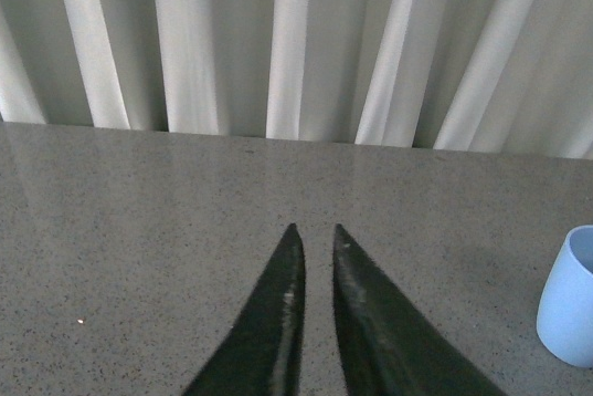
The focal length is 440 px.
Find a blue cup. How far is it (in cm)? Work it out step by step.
Location: (583, 297)
Opposite edges: (579, 227), (579, 366)
Size in the image = 366 − 227 = 139 px
Actual size ≈ 11.4 cm
Distance from the camera = focal length × actual size / size in the image = 440 × 11.4 / 139 = 36.1 cm
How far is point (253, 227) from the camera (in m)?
0.506
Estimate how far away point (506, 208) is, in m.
0.545
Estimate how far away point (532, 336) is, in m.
0.389
